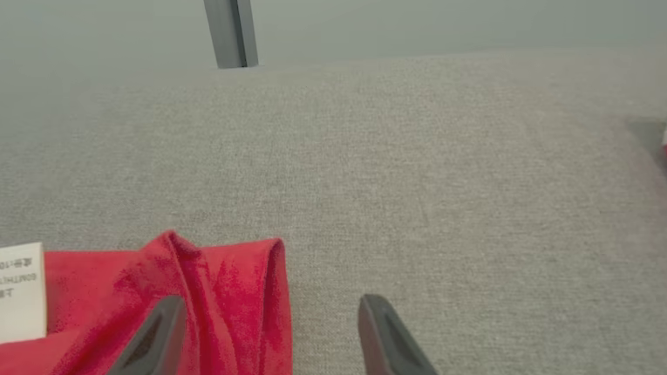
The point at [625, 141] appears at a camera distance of 0.250 meters.
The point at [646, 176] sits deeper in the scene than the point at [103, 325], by 0.116 meters.
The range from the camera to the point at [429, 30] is 0.686 meters.
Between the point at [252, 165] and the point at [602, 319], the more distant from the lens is the point at [252, 165].
